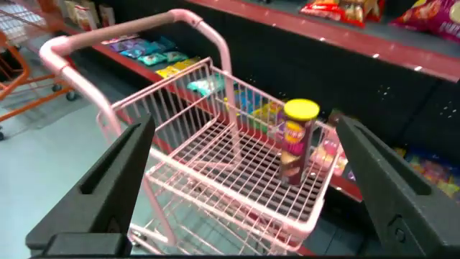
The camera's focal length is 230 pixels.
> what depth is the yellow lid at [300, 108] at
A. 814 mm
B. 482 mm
B
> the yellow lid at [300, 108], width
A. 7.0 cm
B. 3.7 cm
A
